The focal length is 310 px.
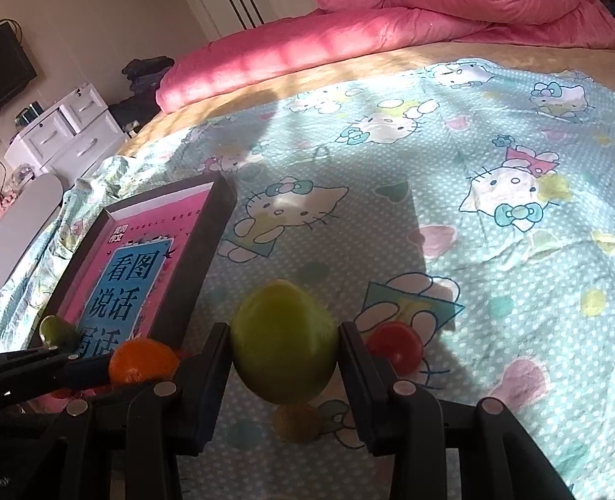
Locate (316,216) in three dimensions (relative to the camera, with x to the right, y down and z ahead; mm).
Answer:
(8, -29, 266)

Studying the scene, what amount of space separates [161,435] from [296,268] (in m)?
0.179

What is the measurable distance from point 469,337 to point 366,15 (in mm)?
739

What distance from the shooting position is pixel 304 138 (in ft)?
1.219

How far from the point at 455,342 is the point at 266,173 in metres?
0.269

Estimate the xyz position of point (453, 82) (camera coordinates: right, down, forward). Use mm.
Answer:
(216, -242, 357)

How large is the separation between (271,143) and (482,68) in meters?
0.330

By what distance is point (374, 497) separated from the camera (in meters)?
0.111

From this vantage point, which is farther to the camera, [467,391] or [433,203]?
[433,203]

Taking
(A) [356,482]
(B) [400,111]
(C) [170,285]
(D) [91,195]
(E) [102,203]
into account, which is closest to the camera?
(A) [356,482]

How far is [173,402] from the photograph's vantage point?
2.74 inches

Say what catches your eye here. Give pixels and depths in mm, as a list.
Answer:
- dark tray (210, 232): 275 mm
- tomato (396, 346): 151 mm
- green fruit (284, 341): 98 mm
- bed (463, 222): 205 mm

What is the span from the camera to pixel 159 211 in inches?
13.82

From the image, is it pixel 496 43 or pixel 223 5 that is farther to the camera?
pixel 223 5

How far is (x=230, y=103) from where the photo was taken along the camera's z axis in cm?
59.4

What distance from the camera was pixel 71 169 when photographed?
1.132 metres

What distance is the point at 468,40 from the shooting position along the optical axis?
489mm

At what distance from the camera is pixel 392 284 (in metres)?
0.196
